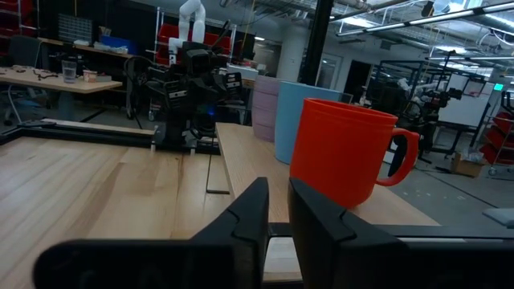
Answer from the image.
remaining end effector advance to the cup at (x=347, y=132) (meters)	0.108
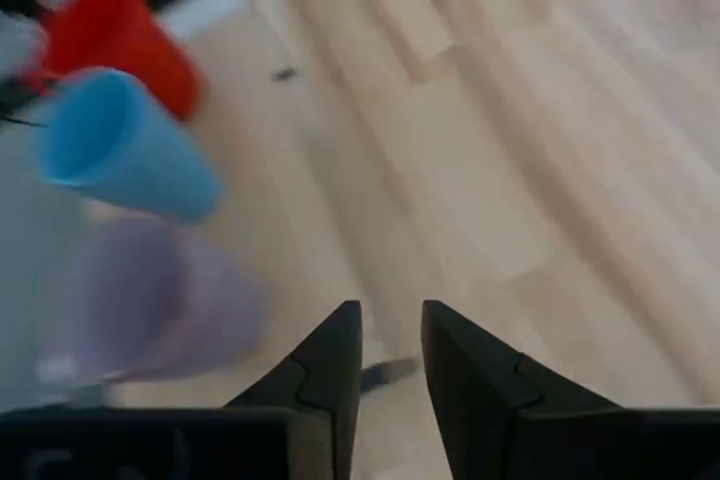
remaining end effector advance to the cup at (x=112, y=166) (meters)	0.151
